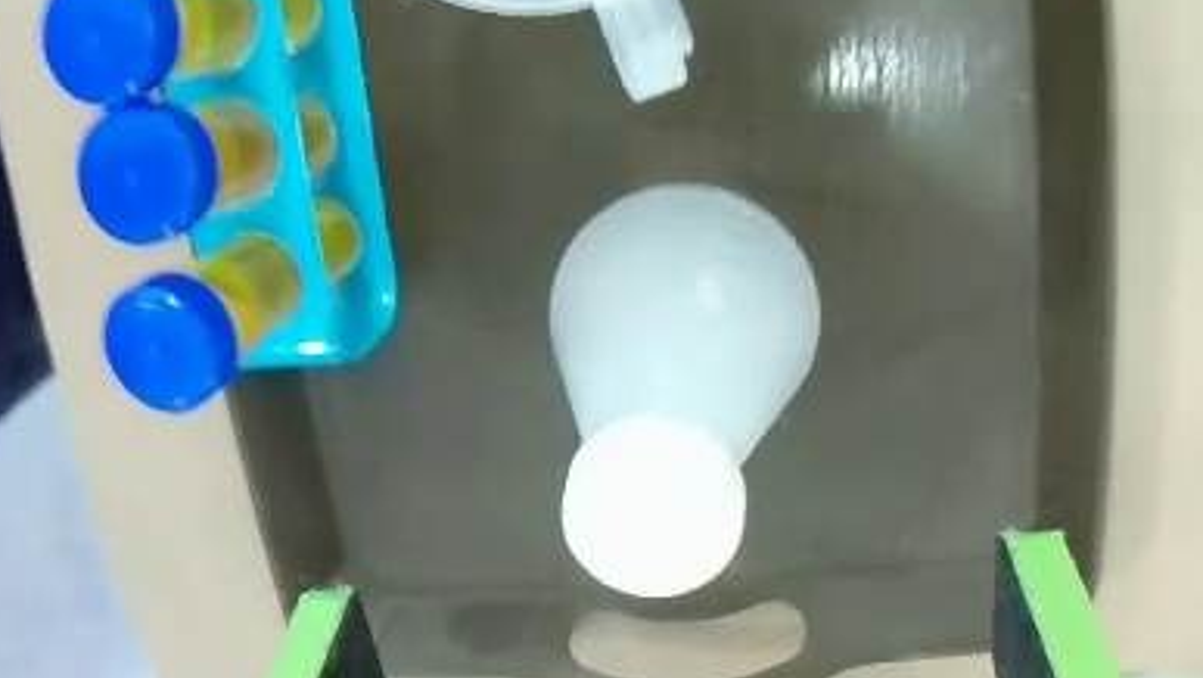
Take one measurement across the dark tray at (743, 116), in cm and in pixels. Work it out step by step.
True size ≈ 22.5 cm
Edges: (377, 116), (1105, 116)
Size in the image = 1105 − 377 = 728 px
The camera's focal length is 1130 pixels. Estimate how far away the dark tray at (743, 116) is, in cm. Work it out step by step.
Depth = focal length × true size / size in the image = 1130 × 22.5 / 728 = 34.9 cm
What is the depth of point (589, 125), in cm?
34.7
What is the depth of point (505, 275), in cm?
36.7
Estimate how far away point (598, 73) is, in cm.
34.2
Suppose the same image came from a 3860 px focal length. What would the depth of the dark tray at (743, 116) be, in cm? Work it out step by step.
Depth = focal length × true size / size in the image = 3860 × 22.5 / 728 = 119.3 cm
